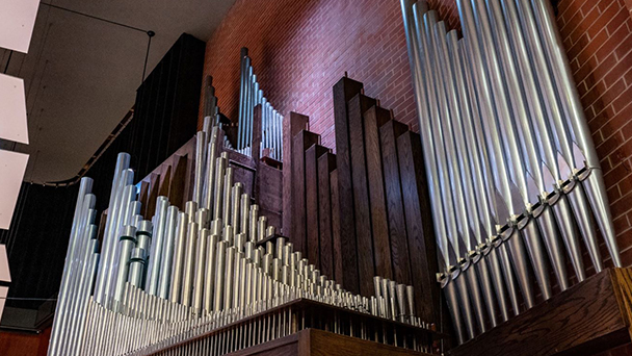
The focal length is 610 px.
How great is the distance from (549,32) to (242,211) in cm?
216

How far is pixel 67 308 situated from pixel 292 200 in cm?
253

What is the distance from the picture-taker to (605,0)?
2691 mm

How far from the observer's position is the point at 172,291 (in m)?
3.55

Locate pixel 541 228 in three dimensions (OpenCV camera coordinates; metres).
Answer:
(0.90, 0.20, 2.50)

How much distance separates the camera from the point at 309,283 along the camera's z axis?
320cm

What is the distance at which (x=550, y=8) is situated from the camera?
2800 mm

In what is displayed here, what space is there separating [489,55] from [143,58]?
24.2 feet

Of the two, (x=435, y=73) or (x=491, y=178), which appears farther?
(x=435, y=73)

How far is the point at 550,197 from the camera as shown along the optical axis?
2.47 metres

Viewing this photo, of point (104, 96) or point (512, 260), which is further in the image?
point (104, 96)

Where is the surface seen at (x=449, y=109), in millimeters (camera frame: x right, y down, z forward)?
(713, -365, 3288)

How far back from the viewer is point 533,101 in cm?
269

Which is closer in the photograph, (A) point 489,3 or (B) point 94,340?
(A) point 489,3

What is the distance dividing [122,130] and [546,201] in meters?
9.33

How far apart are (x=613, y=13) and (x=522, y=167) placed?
2.48 ft

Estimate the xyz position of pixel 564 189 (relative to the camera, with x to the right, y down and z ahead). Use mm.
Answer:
(970, 46, 2422)

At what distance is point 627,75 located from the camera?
8.30 feet

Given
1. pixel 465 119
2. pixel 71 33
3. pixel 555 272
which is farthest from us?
pixel 71 33

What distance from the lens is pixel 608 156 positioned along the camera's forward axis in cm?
259

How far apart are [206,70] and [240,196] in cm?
501

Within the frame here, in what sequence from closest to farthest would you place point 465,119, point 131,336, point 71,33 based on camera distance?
1. point 465,119
2. point 131,336
3. point 71,33

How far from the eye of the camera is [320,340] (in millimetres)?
2218
